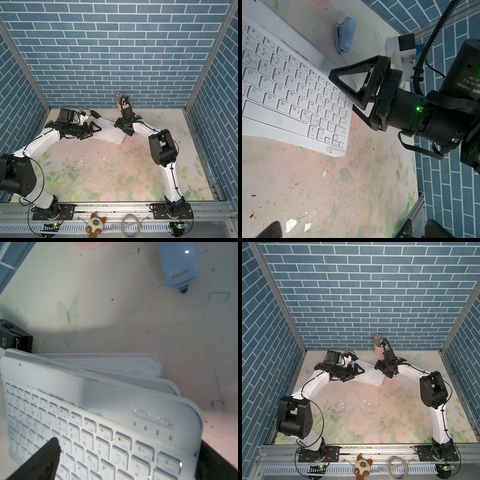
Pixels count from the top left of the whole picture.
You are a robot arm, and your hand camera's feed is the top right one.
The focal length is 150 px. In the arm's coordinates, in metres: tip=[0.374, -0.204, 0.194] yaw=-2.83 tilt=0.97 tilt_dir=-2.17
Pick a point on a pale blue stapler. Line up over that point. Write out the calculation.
Pale blue stapler: at (345, 34)
Going straight down, the gripper lands at: (260, 181)
Error right in the image ≈ 0.138 m
Error up in the image ≈ 0.271 m
Image right, in the arm's axes = (cos(yaw), sin(yaw)) = (cos(-2.83), sin(-2.83)) = (-0.952, -0.307)
Image up, in the arm's axes = (-sin(yaw), cos(yaw)) = (0.307, -0.952)
Move = error right × image right + error up × image up = 0.138 × (-0.952, -0.307) + 0.271 × (0.307, -0.952) = (-0.048, -0.300) m
Target = tip + move = (0.374, -0.204) + (-0.048, -0.300) = (0.326, -0.504) m
Distance to move = √((-0.048)² + (-0.300)²) = 0.304 m
Lined up before moving (within 0.02 m)? 0.304 ≥ 0.02, so no
